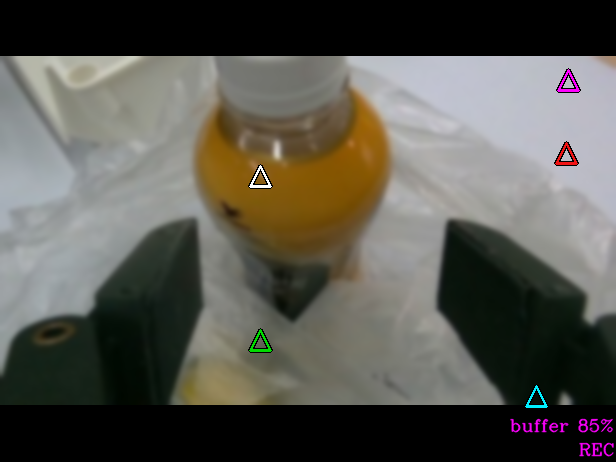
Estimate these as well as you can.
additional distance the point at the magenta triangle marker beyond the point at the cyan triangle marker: 22.8 centimeters
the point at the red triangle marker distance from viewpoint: 27.1 centimeters
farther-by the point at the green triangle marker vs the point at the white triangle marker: 4.6 centimeters
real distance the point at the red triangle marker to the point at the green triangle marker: 23.6 centimeters
